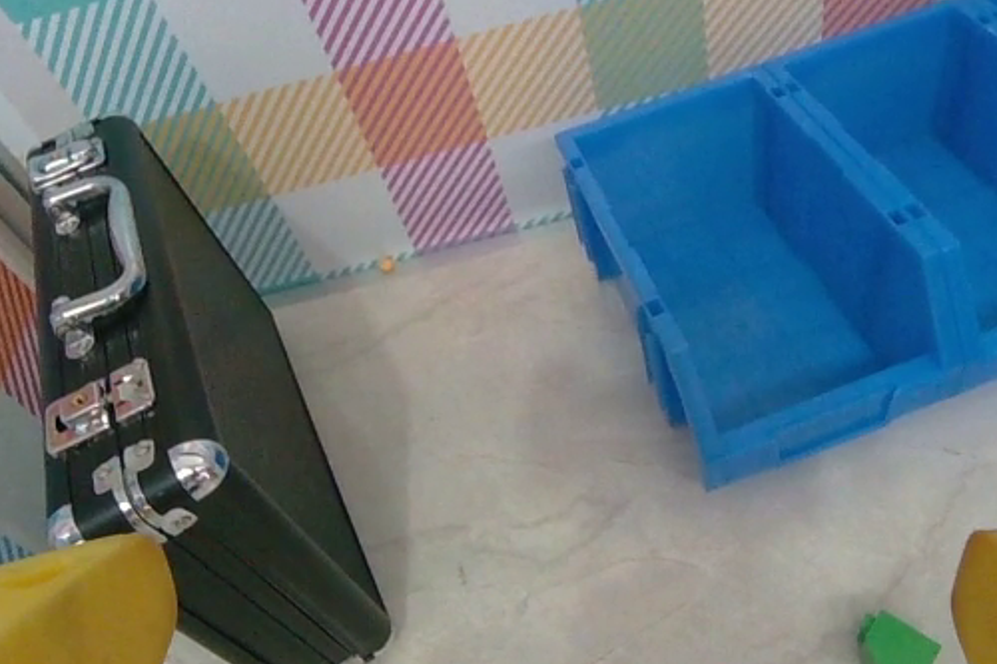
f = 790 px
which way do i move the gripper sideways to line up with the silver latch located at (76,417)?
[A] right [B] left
B
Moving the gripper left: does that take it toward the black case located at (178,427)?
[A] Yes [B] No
A
